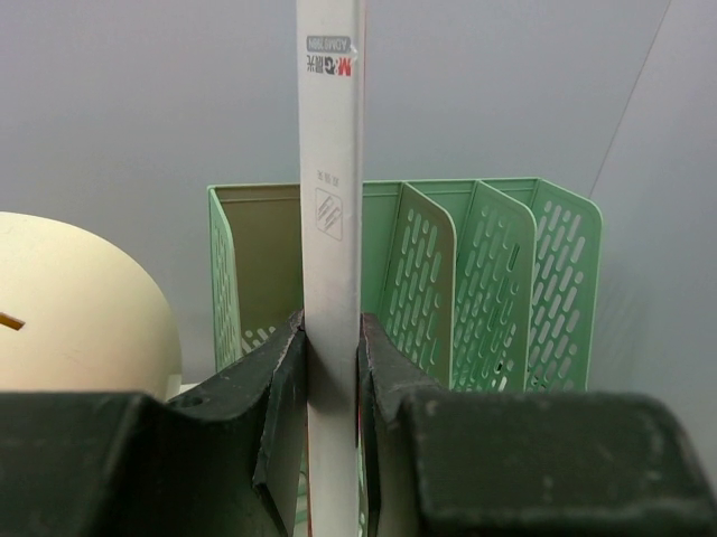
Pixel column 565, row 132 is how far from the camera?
0.489 meters.
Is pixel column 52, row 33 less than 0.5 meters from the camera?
Yes.
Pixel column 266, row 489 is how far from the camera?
0.073 meters.
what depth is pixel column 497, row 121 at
0.461 meters.
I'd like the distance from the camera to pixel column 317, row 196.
0.102 meters.
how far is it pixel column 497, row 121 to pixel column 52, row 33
0.404 meters.
